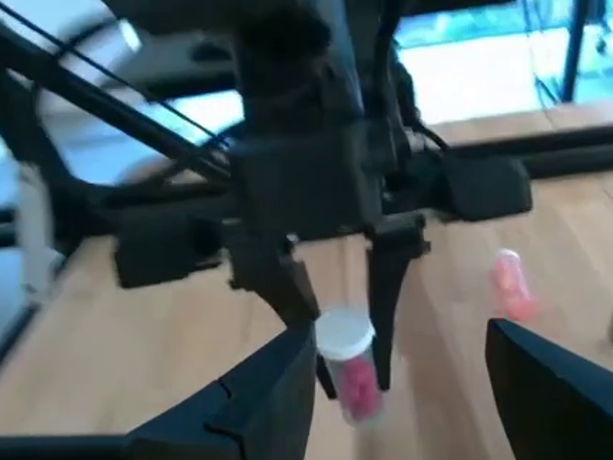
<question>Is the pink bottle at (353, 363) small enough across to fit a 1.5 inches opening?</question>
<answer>yes</answer>
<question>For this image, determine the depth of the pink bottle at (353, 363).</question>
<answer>I'd estimate 195 millimeters.</answer>
